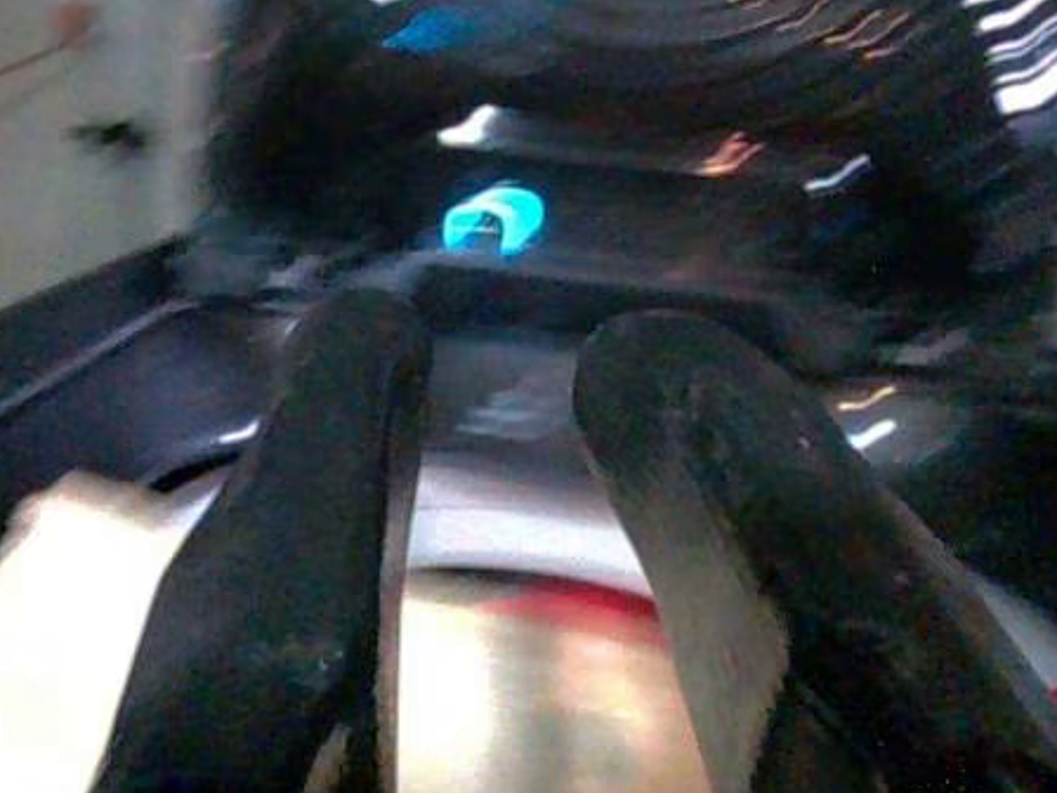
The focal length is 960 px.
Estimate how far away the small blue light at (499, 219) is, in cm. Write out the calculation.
Real size ≈ 5.6 cm
Edges: (444, 219), (543, 219)
Size in the image = 543 - 444 = 99 px
Depth = focal length · real size / size in the image = 960 · 5.6 / 99 = 54.3 cm
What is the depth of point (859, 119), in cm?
50.0
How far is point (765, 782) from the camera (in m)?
0.07
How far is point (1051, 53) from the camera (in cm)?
49.1
